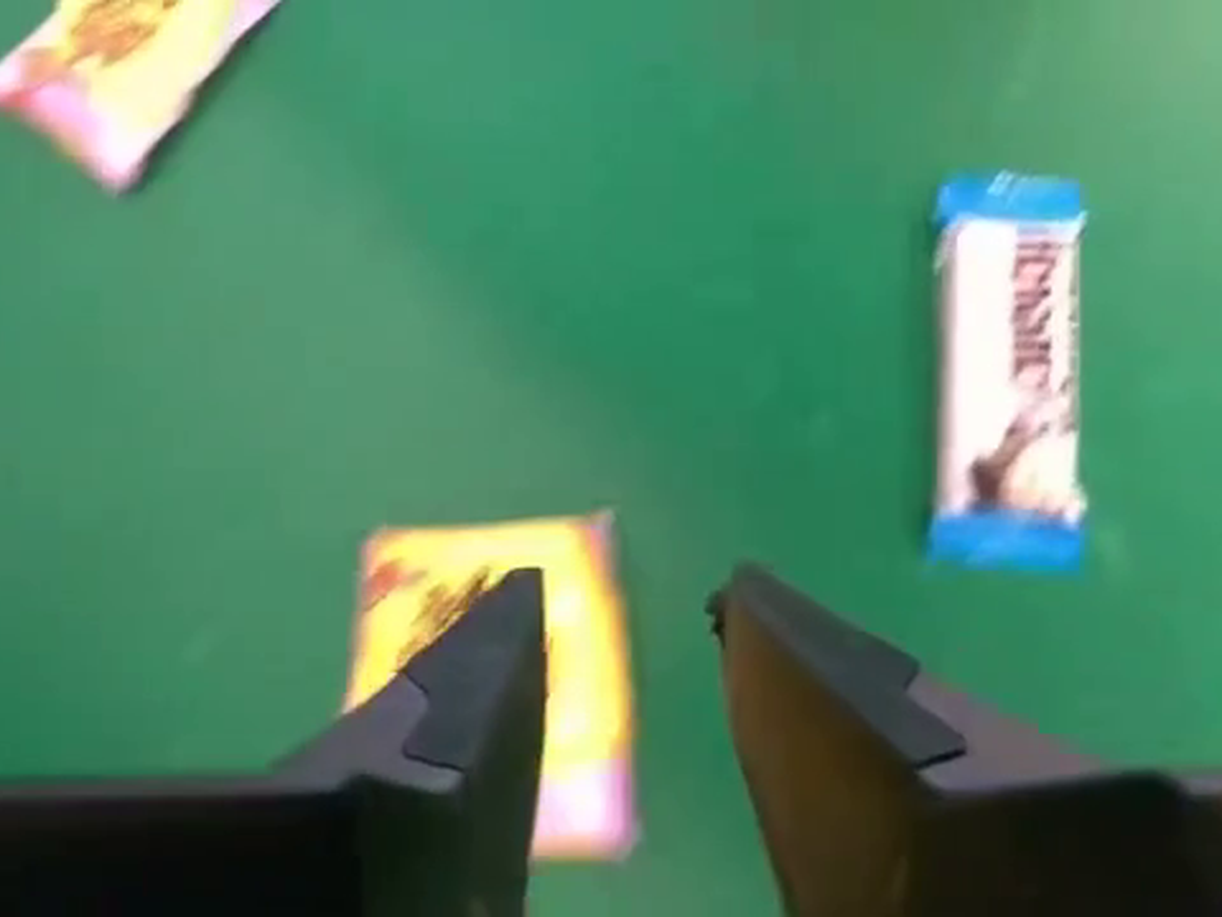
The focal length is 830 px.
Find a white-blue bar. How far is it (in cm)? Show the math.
Position in the image: (1009, 362)
Edges: (1005, 566), (1015, 174)
Span in the image = sqrt((1015 - 1005)^2 + (566 - 174)^2) = 392 px
Real span ≈ 10.0 cm
Distance = focal length * real span / span in the image = 830 * 10.0 / 392 = 21.2 cm
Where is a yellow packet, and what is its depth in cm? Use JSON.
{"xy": [589, 668], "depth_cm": 20.5}
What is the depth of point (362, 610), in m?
0.223
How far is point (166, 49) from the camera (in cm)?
27.7
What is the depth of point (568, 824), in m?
0.198
